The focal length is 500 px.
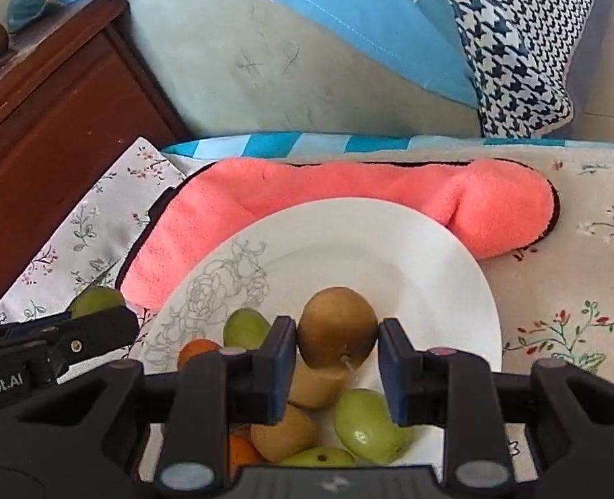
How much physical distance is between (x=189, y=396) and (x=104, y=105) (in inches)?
17.31

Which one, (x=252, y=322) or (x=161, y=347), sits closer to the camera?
(x=252, y=322)

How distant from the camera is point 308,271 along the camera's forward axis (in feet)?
0.935

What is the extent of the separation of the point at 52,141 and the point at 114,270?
0.134 meters

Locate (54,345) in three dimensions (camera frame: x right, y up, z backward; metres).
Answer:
(-0.089, -0.035, -0.160)

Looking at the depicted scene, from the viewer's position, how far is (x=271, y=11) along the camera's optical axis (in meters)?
0.332

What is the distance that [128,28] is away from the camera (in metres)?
0.450

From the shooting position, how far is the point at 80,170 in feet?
1.441

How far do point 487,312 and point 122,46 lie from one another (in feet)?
1.398

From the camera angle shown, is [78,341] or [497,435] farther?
[78,341]

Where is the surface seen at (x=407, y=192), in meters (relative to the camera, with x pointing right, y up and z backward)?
(0.056, 0.032, -0.276)

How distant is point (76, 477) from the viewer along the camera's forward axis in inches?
2.18

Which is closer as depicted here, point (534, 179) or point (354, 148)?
point (534, 179)

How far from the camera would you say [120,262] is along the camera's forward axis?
41.5 centimetres

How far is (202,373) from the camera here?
0.088 meters

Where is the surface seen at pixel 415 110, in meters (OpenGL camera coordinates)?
(0.078, 0.099, -0.344)

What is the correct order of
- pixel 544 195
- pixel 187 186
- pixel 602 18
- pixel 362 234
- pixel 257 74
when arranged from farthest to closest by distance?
pixel 602 18 → pixel 257 74 → pixel 187 186 → pixel 362 234 → pixel 544 195

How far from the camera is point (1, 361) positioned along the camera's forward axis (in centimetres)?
13.2

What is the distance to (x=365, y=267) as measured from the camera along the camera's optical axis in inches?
10.51

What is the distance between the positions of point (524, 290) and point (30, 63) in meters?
0.413

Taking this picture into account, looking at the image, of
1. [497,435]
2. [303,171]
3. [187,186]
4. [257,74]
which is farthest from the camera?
[257,74]

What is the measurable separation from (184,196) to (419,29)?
7.90 inches

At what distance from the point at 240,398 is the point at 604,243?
215mm
